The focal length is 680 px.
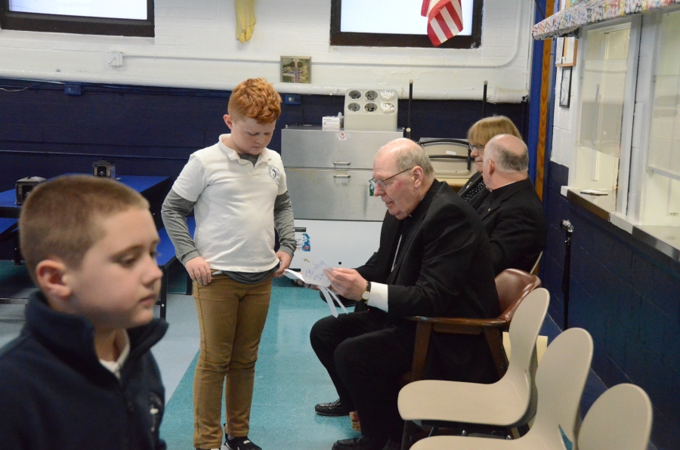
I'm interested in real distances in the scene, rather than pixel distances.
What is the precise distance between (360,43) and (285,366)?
3.04 metres

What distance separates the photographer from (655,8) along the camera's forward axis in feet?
7.82

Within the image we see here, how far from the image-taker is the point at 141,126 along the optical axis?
5836 millimetres

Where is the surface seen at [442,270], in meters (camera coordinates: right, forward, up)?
(0.38, 2.49, -0.17)

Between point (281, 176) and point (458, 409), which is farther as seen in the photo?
point (281, 176)

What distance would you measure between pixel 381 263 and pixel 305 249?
2356 millimetres

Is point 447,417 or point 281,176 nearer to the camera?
point 447,417

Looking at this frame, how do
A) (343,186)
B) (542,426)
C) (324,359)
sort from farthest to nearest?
1. (343,186)
2. (324,359)
3. (542,426)

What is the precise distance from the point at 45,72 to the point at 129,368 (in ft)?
17.3

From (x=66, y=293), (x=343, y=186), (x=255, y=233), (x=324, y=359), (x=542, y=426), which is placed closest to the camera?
(x=66, y=293)

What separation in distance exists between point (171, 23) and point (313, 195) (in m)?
1.95

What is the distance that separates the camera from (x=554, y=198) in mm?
4805

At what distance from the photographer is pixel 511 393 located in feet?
8.01

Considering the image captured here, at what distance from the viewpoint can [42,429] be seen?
954 mm

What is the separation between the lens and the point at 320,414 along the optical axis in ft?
10.8

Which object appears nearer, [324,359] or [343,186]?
[324,359]

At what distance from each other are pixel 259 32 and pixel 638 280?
3.75 metres

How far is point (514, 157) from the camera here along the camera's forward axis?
132 inches

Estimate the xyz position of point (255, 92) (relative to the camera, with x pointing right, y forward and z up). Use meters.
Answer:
(-0.31, 2.48, 0.48)

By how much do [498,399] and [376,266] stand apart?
850mm

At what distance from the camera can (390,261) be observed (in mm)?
2951

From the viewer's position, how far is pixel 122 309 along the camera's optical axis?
1003 millimetres

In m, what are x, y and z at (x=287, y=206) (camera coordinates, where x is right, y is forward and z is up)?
(-0.22, 2.90, 0.08)
